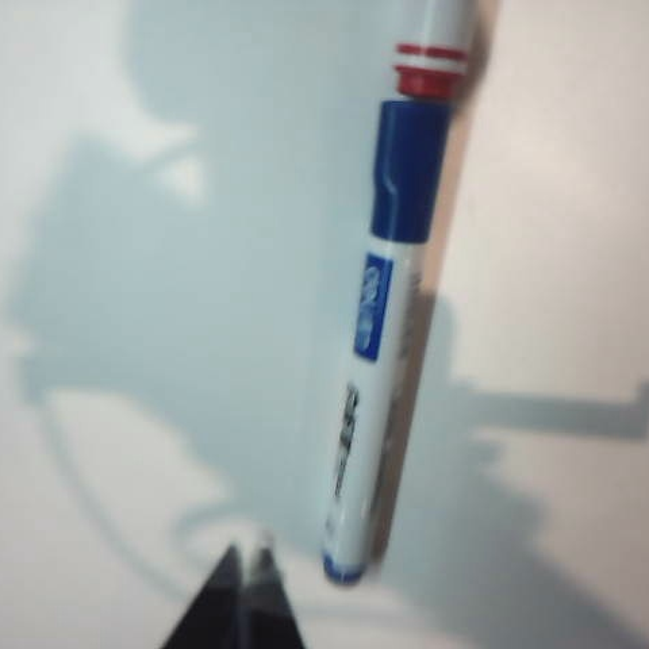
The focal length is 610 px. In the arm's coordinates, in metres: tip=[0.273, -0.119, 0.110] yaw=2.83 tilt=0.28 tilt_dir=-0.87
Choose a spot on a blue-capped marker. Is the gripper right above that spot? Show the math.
Blue-capped marker: pixel (383, 338)
Where the gripper would land: (343, 367)
Offset right in the image ≈ 0.011 m
Offset up in the image ≈ 0.012 m
Image right, in the arm's axes = (cos(yaw), sin(yaw)) = (cos(2.83), sin(2.83)) = (-0.952, 0.307)
Image up, in the arm's axes = (-sin(yaw), cos(yaw)) = (-0.307, -0.952)
Move = offset right × image right + offset up × image up = 0.011 × (-0.952, 0.307) + 0.012 × (-0.307, -0.952) = (-0.014, -0.008) m
New position = tip + move = (0.273, -0.119) + (-0.014, -0.008) = (0.259, -0.127) m
Distance to move = √((-0.014)² + (-0.008)²) = 0.016 m
Lined up (within 0.02 m)? 0.016 < 0.02, so yes
